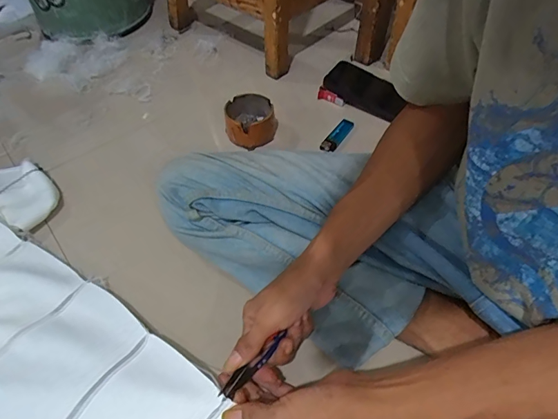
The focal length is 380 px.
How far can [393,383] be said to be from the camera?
32.5cm

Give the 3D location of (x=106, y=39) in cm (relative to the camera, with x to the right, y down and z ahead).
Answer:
(-38.2, -37.4, 84.9)

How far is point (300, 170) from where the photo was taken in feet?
1.501

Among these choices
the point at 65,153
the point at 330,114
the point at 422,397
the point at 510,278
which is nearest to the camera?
the point at 422,397

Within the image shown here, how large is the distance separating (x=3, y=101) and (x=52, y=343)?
0.557 m

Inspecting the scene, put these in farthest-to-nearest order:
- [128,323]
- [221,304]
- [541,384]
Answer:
1. [221,304]
2. [128,323]
3. [541,384]

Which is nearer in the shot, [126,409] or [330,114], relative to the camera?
[126,409]

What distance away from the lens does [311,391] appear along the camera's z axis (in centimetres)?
33.8

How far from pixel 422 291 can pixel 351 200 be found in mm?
129

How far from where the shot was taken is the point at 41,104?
29.56 inches

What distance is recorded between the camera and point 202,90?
0.750m

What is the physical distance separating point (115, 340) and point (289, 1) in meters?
0.633

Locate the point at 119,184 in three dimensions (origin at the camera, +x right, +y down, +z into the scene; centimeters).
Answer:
(-25.6, -3.9, 61.9)

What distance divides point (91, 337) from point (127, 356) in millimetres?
53

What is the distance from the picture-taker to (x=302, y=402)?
329mm

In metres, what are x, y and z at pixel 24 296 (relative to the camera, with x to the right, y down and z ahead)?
(-0.307, 0.105, 0.463)

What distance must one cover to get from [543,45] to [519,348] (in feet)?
0.726

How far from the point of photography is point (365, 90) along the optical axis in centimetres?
88.6

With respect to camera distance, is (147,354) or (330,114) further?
(330,114)

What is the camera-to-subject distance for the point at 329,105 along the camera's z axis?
28.59 inches

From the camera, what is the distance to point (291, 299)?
365mm

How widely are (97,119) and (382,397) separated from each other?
0.642 meters
